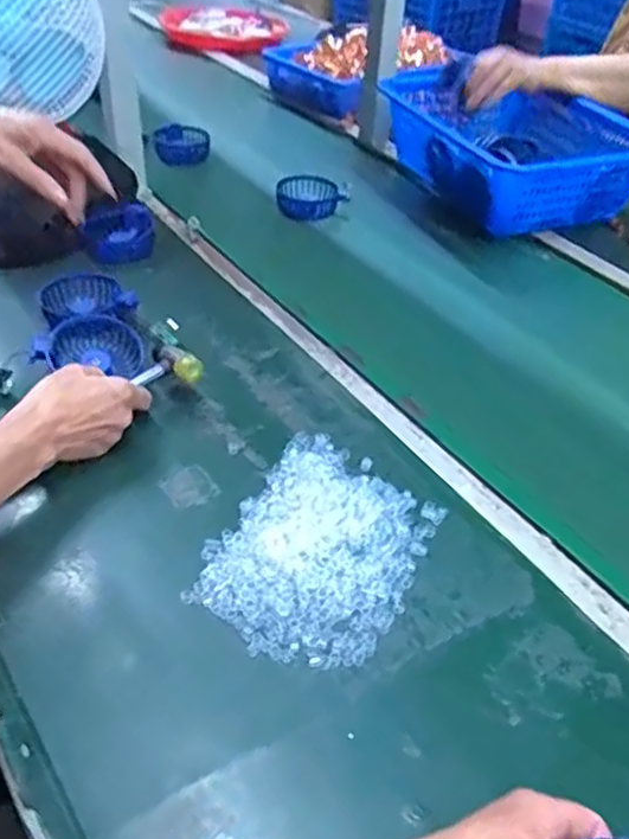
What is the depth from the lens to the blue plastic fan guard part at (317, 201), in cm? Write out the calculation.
Opposite edges: (275, 198), (349, 198)
Actual span across the view ≈ 10.6 cm
Span in the image = 349 − 275 = 74 px
Focal length ≈ 760 px
Distance from the camera = focal length × actual span ÷ span in the image = 760 × 10.6 ÷ 74 = 108.9 cm
